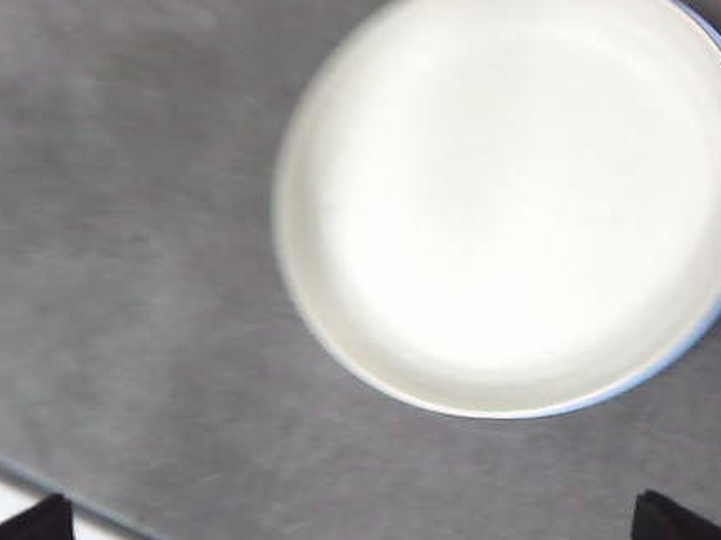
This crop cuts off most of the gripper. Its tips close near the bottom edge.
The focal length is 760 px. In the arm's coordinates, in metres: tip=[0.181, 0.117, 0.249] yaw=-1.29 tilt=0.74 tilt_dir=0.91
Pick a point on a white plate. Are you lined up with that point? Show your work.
White plate: pixel (525, 169)
Going straight down, the gripper lands at: (607, 508)
Error right in the picture ~ -0.025 m
Error up in the picture ~ 0.153 m
Picture right, in the arm's axes = (cos(yaw), sin(yaw)) = (cos(-1.29), sin(-1.29)) = (0.277, -0.961)
Picture up, in the arm's axes = (-sin(yaw), cos(yaw)) = (0.961, 0.277)
Move = error right * picture right + error up * picture up = -0.025 * (0.277, -0.961) + 0.153 * (0.961, 0.277) = (0.140, 0.066) m
New position = tip + move = (0.181, 0.117) + (0.140, 0.066) = (0.321, 0.183) m
Distance to move = sqrt(0.140**2 + 0.066**2) = 0.155 m
Lined up (within 0.02 m)? 0.155 >= 0.02, so no
